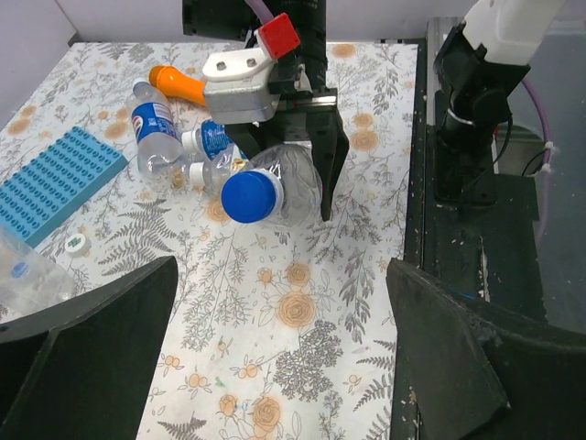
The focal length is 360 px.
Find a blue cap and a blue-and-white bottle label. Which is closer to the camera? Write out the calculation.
Blue cap: pixel (249, 192), depth ~ 20.3 cm
Blue-and-white bottle label: pixel (151, 116), depth ~ 50.6 cm
Compare the depths: 20.3 < 50.6
Closer to the camera: blue cap
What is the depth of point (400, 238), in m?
0.421
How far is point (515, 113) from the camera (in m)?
0.503
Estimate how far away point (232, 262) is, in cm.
43.4
